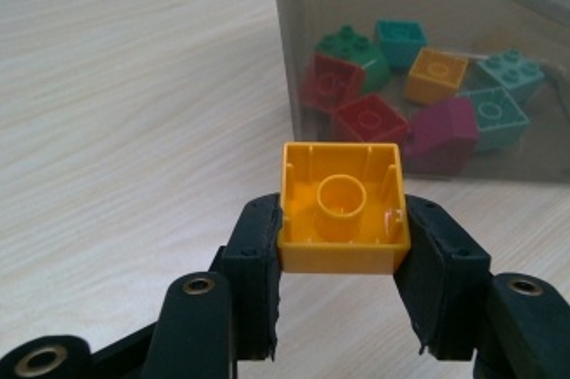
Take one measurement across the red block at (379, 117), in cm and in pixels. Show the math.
Physical size ≈ 3.4 cm
Endpoints: (335, 116), (404, 119)
Size in pixels = sqrt((404 - 335)^2 + (119 - 116)^2) = 69 px
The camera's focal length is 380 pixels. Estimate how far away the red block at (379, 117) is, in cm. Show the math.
Distance from the camera = focal length * physical size / size in pixels = 380 * 3.4 / 69 = 18.7 cm
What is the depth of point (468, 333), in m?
0.077
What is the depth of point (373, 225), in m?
0.111
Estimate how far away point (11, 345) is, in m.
0.166
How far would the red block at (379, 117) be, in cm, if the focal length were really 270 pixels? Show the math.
Distance from the camera = focal length * physical size / size in pixels = 270 * 3.4 / 69 = 13.3 cm
